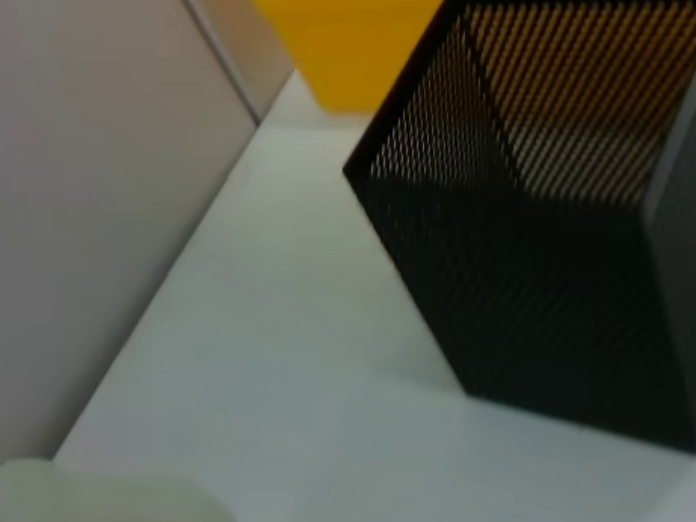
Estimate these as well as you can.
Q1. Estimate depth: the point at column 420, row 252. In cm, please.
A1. ~23.6 centimetres

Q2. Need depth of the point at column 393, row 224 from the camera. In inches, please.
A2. ~9.1 inches

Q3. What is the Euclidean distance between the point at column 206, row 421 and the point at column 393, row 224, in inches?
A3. ~5.3 inches

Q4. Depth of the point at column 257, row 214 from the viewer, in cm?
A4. ~38.7 centimetres

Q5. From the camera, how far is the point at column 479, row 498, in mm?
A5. ~275 millimetres

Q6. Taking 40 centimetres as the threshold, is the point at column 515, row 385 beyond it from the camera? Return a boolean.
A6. False

